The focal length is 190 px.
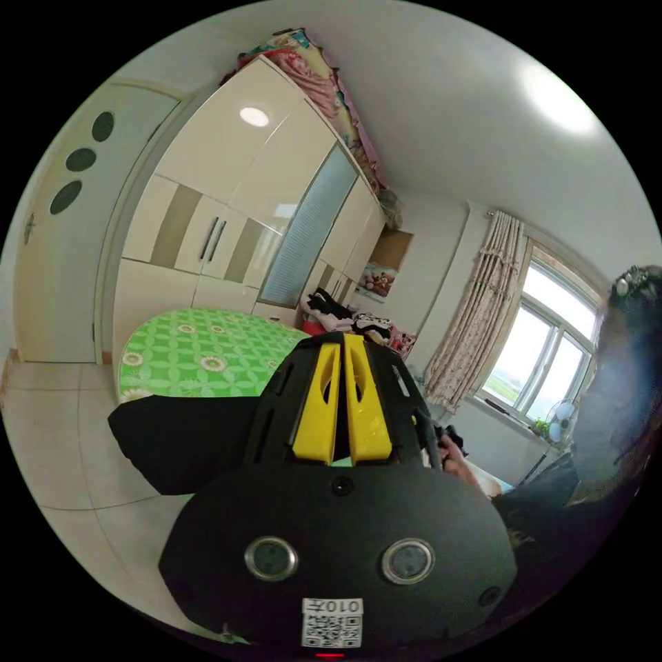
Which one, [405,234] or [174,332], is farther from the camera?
[405,234]

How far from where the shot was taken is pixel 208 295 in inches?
46.94

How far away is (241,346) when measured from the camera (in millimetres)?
832

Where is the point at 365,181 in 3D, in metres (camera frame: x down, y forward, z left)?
(-1.852, 1.827, -0.381)

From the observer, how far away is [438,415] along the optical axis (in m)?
2.36

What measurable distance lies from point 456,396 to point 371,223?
8.496 ft

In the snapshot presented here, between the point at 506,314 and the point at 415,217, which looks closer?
the point at 506,314

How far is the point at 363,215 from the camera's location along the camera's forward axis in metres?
2.16

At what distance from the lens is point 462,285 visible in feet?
7.46

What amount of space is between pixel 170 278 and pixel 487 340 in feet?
10.52

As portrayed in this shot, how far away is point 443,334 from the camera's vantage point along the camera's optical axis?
239.7cm

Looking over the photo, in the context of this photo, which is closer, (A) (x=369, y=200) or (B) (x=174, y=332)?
(B) (x=174, y=332)

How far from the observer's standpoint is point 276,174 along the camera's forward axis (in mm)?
1096

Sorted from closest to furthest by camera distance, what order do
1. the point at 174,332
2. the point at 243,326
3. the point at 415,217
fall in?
the point at 174,332
the point at 243,326
the point at 415,217

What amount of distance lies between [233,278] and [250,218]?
1.509ft

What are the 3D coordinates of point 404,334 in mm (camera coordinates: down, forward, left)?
(-45, 2750, -1057)

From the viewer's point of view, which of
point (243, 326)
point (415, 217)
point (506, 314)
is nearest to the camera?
point (243, 326)

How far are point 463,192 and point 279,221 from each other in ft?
8.98

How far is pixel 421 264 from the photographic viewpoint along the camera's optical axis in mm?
2654

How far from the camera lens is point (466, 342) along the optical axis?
206.0cm

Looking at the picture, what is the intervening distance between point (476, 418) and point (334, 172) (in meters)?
3.42

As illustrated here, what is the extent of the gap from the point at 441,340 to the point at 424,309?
523 mm

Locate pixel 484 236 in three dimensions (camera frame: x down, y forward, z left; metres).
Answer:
(-1.467, 2.048, -2.188)
